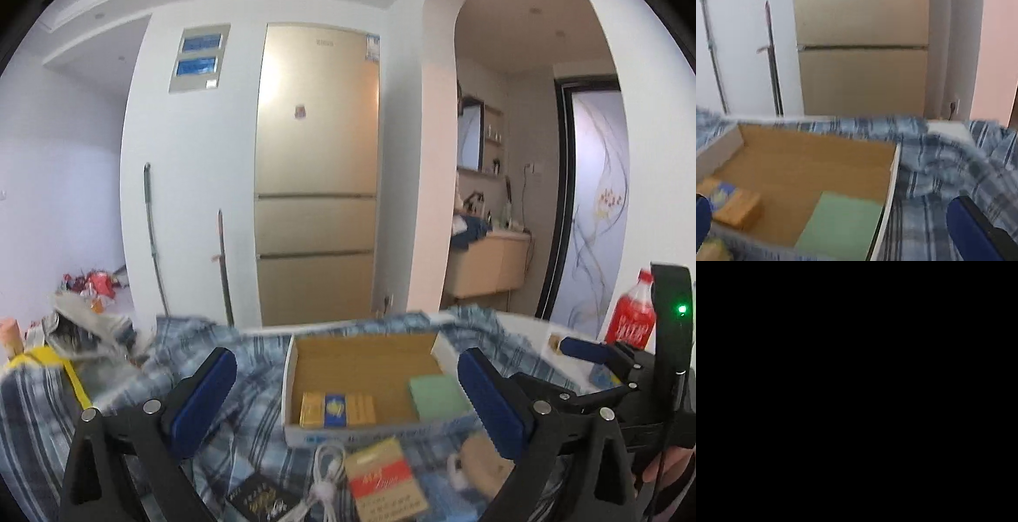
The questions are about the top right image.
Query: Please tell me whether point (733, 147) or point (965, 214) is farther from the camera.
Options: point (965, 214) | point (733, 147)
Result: point (733, 147)
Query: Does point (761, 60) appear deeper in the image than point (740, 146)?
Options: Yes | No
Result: Yes
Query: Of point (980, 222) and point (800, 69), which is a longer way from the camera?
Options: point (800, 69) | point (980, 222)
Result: point (800, 69)
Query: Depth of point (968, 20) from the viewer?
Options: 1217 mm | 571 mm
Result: 1217 mm
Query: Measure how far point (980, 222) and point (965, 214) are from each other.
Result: 8 mm
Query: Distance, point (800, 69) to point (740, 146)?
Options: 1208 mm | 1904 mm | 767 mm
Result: 767 mm
